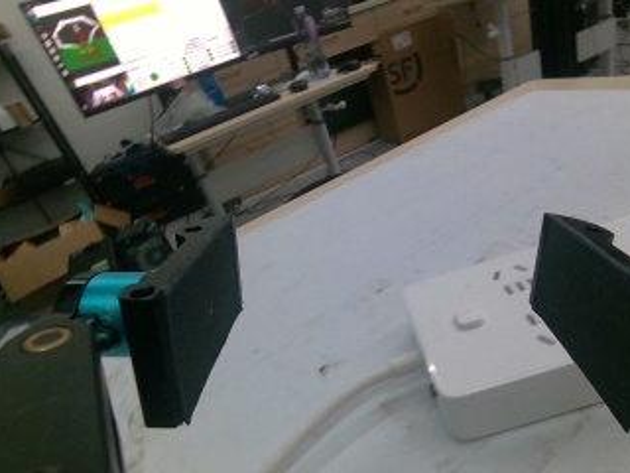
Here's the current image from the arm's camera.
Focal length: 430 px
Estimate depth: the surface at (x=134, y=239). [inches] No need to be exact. about 68 inches
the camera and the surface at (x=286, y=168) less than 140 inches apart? yes
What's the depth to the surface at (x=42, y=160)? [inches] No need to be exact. about 114 inches
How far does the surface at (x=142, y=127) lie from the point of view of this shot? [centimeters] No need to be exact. about 296 centimeters
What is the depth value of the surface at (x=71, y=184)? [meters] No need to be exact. about 2.86 meters
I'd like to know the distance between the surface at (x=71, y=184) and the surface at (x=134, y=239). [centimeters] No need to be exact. about 147 centimeters
